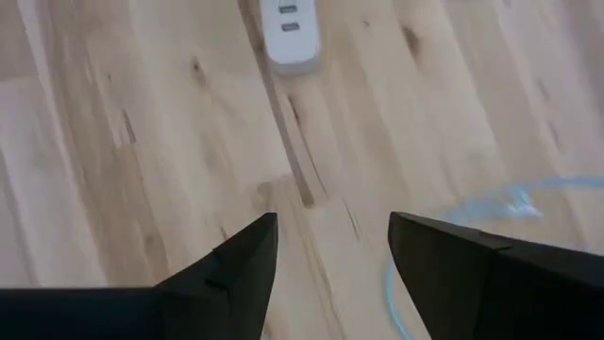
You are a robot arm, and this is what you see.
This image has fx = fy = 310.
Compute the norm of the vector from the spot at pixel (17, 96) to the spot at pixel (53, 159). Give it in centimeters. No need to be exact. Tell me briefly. Roughly 6 cm in a straight line.
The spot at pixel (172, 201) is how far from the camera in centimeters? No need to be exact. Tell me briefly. I'd estimate 25 cm.
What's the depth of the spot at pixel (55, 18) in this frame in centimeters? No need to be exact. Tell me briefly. Depth: 26 cm.
